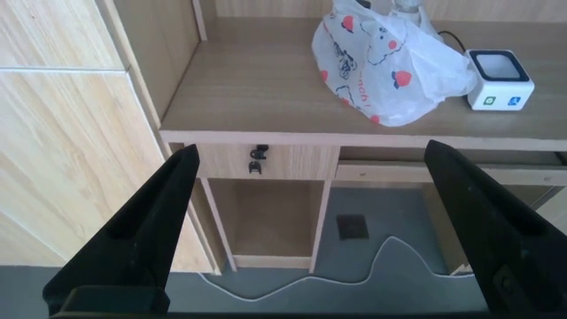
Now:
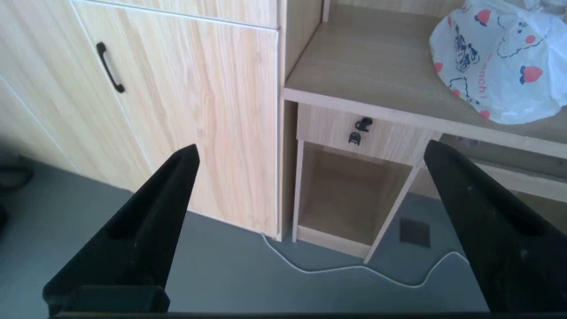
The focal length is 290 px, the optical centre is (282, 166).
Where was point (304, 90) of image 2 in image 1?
[183, 129]
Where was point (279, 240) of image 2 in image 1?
[218, 274]
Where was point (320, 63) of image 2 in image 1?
[200, 91]
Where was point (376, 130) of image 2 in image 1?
[275, 155]
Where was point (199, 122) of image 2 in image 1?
[77, 182]
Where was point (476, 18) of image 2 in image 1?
[342, 25]
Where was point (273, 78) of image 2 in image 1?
[143, 122]
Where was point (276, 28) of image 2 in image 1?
[125, 69]
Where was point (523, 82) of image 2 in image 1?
[397, 87]
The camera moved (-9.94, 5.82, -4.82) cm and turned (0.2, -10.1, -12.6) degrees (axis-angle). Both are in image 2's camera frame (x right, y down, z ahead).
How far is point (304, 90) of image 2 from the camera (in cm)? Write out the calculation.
In image 1: (183, 129)
Lens distortion: small
Without the rotation = (183, 129) rotated by (-0.2, 10.1, 12.6) degrees = (247, 117)
Shift in x = 247 - 304 = -57 px
Pixels from centre = 247 - 282 = -35 px
Depth = (focal length * move right - pixels from centre * move ahead) / shift = (290 * (-9.94) - (-35) * (-4.82)) / (-57) = (-2882.6 - 168.7) / (-57) = -3051.3 / (-57) = 53.5 cm
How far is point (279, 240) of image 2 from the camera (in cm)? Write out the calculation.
In image 1: (218, 274)
Lens distortion: small
Without the rotation = (218, 274) rotated by (-0.2, 10.1, 12.6) degrees = (248, 261)
Shift in x = 248 - 279 = -31 px
Pixels from centre = 248 - 282 = -34 px
Depth = (focal length * move right - pixels from centre * move ahead) / shift = (290 * (-9.94) - (-34) * (-4.82)) / (-31) = (-2882.6 - 163.88) / (-31) = -3046.48 / (-31) = 98.3 cm
